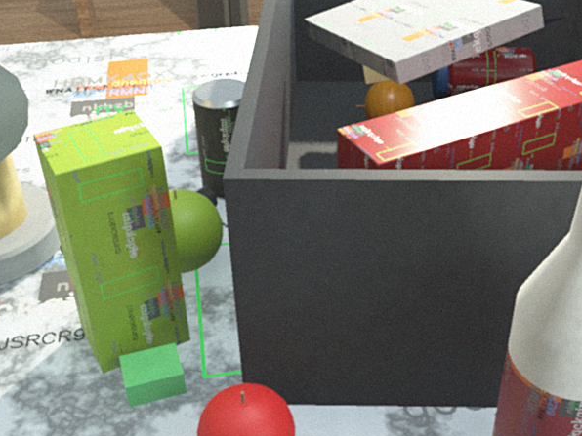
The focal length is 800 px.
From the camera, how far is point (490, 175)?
1.699 ft

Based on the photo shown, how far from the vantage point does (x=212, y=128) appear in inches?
32.97

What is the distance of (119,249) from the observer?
0.627m

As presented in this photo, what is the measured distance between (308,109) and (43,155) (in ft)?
1.689

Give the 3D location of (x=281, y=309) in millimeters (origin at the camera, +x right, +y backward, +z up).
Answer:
(-7, -589, -68)

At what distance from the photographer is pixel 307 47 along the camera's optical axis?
1094 mm

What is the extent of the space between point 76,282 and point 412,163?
288mm

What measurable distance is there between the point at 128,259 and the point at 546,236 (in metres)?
0.320

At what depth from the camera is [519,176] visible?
1.693 feet

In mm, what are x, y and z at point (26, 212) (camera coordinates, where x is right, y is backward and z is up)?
(-268, -821, 6)

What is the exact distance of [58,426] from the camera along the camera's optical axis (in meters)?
0.642

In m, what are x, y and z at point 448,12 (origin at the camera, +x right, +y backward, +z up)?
(0.159, -0.794, 0.208)

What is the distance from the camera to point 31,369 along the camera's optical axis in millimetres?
694

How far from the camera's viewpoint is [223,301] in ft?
2.479

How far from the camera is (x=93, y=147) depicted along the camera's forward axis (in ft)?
1.958

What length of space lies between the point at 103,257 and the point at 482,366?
307 millimetres
